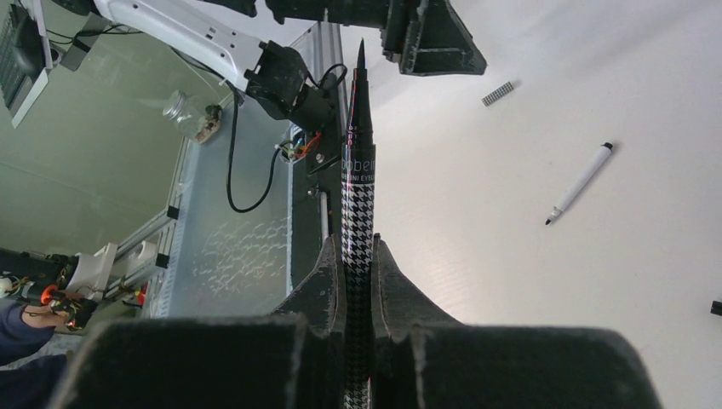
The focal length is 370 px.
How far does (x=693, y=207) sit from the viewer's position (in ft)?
0.878

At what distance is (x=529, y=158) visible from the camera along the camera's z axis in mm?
364

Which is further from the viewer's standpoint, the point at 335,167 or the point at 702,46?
the point at 335,167

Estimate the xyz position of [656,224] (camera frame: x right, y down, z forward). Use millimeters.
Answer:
(224, 15, 277)

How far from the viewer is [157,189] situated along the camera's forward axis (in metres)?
1.710

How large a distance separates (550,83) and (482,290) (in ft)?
0.749

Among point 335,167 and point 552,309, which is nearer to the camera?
point 552,309

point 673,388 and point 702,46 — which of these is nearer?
point 673,388

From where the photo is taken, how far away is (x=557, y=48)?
394mm

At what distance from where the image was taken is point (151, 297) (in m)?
0.763

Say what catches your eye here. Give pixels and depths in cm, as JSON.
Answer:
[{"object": "black-and-white houndstooth pen", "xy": [358, 192], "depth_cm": 10.3}]

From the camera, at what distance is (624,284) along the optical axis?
27.5 centimetres

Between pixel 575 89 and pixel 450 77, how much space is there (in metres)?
0.158

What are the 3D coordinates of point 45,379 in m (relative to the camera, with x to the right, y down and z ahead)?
(-0.772, 0.424, 0.882)

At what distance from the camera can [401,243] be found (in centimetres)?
42.1

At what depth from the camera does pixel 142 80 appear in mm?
1424

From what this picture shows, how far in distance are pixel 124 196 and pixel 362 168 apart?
193.6 centimetres

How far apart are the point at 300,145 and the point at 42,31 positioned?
0.481 meters
